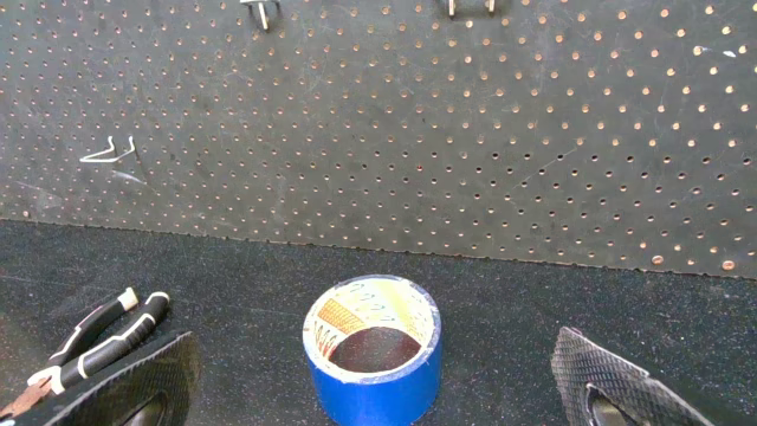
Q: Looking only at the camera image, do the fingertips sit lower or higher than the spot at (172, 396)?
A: higher
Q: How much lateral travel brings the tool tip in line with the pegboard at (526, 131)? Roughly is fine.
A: 12 cm to the right
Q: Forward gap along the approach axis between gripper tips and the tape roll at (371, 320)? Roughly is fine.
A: about 15 cm
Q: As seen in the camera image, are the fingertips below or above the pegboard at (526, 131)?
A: below
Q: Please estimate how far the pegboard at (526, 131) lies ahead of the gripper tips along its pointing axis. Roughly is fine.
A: about 24 cm
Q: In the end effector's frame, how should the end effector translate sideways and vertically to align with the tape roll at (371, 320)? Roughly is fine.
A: 1 cm to the left, 14 cm down
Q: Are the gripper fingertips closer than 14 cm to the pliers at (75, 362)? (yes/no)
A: no
